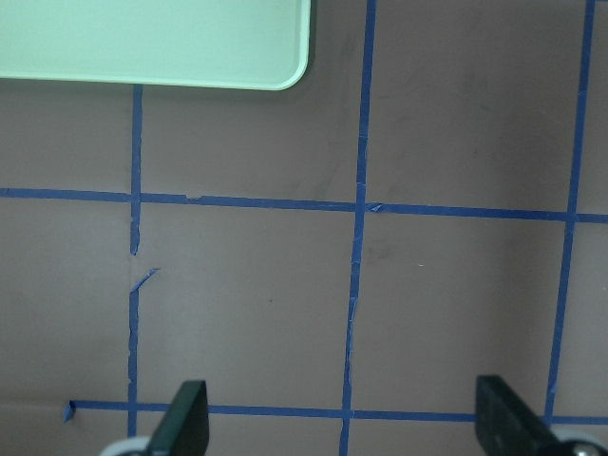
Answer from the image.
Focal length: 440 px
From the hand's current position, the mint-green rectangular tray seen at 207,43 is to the left.
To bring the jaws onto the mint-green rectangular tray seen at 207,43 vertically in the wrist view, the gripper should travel 22 centimetres up.
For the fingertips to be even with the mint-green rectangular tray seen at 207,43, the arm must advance 32 centimetres.
